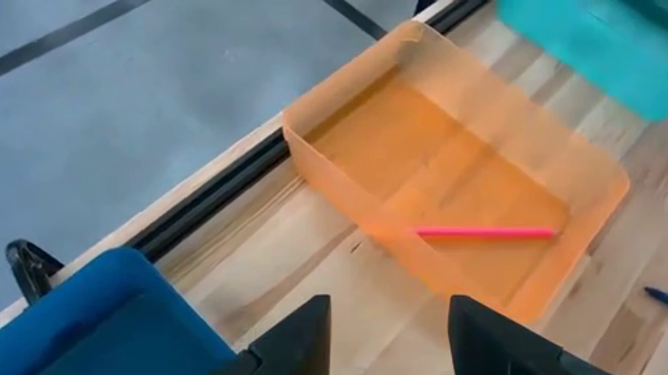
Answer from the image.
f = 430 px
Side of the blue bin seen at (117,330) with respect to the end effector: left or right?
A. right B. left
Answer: B
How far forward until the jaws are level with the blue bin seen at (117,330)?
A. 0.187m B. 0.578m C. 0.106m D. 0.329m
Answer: A
